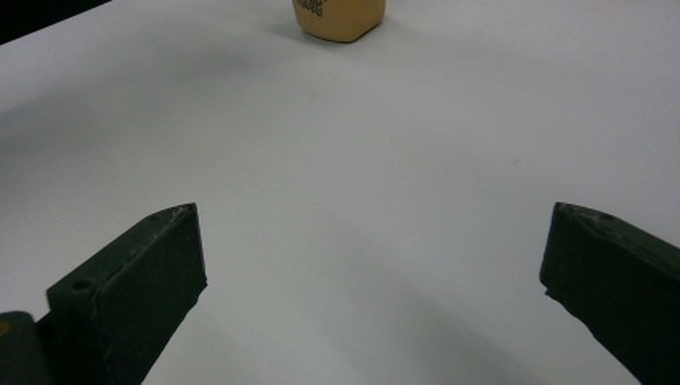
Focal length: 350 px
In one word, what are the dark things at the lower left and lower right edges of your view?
Gripper
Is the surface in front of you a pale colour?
Yes, the surface is a pale whitish grey.
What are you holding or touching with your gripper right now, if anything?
Nothing; my gripper's jaws are open and empty.
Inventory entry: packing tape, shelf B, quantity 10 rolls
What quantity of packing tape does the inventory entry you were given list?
10 rolls
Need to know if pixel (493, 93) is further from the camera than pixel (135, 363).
yes
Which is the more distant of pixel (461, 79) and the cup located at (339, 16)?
the cup located at (339, 16)
